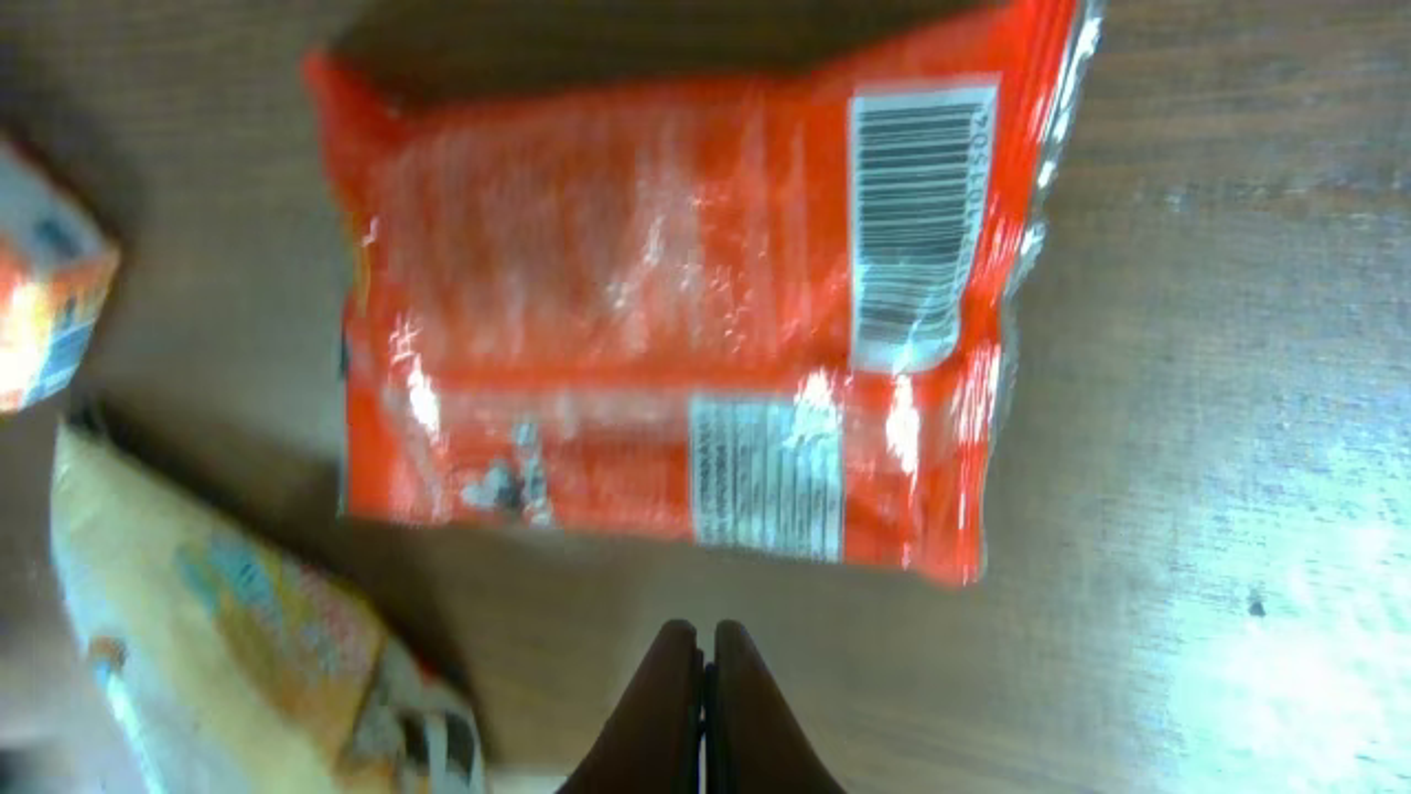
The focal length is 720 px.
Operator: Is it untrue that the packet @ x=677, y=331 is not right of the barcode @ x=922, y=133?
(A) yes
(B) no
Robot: B
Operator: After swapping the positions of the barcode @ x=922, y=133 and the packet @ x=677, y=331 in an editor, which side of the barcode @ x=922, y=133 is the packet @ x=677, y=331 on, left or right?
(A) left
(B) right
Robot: B
